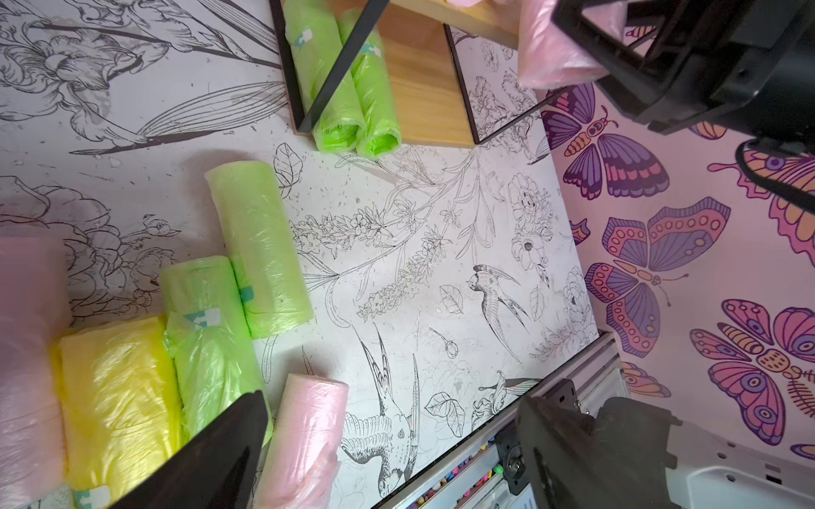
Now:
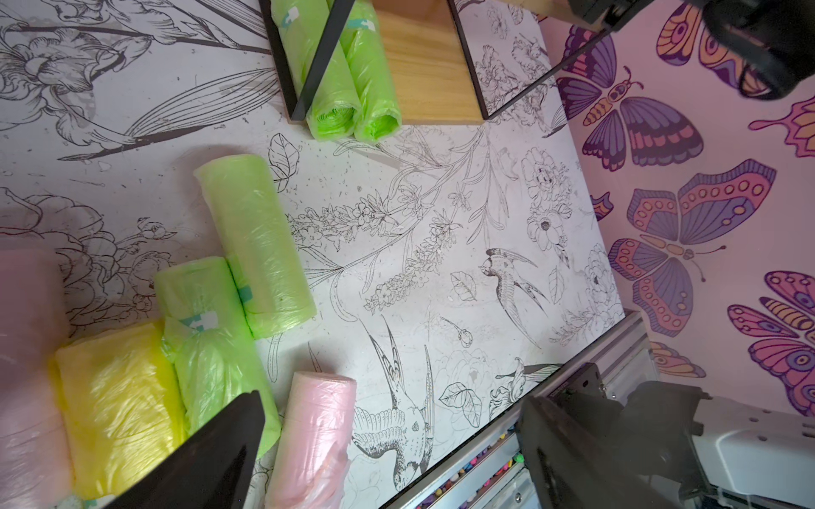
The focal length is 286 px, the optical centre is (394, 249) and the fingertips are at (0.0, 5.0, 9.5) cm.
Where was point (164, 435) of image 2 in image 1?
[161, 428]
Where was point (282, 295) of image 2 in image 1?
[283, 297]
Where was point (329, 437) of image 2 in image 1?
[321, 438]
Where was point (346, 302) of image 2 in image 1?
[340, 308]
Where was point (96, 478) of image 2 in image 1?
[91, 468]
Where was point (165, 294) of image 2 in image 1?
[172, 289]
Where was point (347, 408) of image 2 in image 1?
[339, 410]
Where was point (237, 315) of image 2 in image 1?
[237, 314]
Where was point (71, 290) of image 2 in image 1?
[74, 281]
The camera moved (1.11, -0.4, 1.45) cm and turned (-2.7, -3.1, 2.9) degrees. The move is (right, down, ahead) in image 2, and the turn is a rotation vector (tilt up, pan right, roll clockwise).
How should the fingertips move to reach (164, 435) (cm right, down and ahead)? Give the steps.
Same point in image 1: (161, 428)
Lens distortion: small
Without the rotation = (161, 428) rotated by (2.7, 3.1, -2.9) degrees = (200, 414)
Shift in x = 200 − 164 = 36 px
Pixels from centre = 200 − 394 = -194 px
Depth = (focal length × move right − pixels from centre × move ahead) ÷ shift = (286 × 1.11 − (-194) × 1.45) ÷ 36 = (317.46 − (-281.3)) ÷ 36 = 598.76 ÷ 36 = 16.6 cm
Right of the camera ≈ -13.3 cm
Down from the camera ≈ 10.1 cm
Offset = (right, down, depth) − fingertips = (-13.3, 10.1, 16.6) − (0.0, 5.0, 9.5) = (-13.3, 5.1, 7.1) cm
Would the fingertips close on that exact spot? no
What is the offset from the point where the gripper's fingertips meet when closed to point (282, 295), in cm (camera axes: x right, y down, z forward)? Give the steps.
Same point in image 1: (283, 297)
Lens distortion: small
Without the rotation = (283, 297) rotated by (2.7, 3.1, -2.9) degrees = (303, 287)
Shift in x = 303 − 282 = 21 px
Pixels from centre = 303 − 394 = -91 px
Depth = (focal length × move right − pixels from centre × move ahead) ÷ shift = (286 × 1.11 − (-91) × 1.45) ÷ 21 = (317.46 − (-131.95)) ÷ 21 = 449.41 ÷ 21 = 21.4 cm
Right of the camera ≈ -8.3 cm
Down from the camera ≈ 3.2 cm
Offset = (right, down, depth) − fingertips = (-8.3, 3.2, 21.4) − (0.0, 5.0, 9.5) = (-8.3, -1.8, 11.9) cm
Would the fingertips close on that exact spot? no
